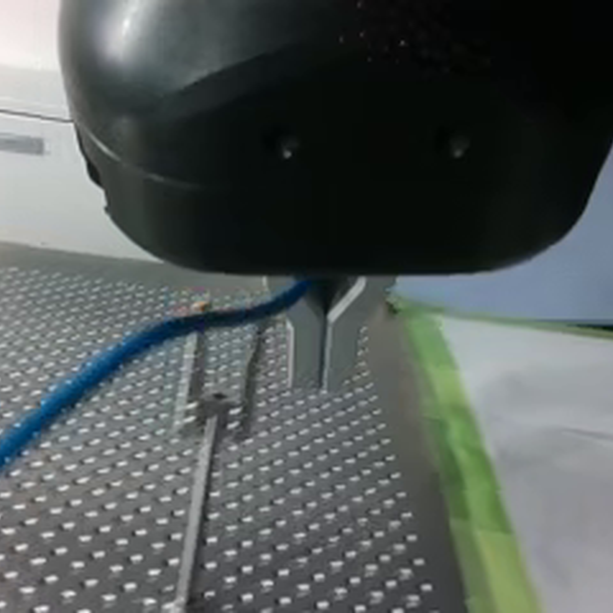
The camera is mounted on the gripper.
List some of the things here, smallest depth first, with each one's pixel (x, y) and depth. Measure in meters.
1. metal post: [215, 409], 0.335 m
2. green tape: [494, 573], 0.448 m

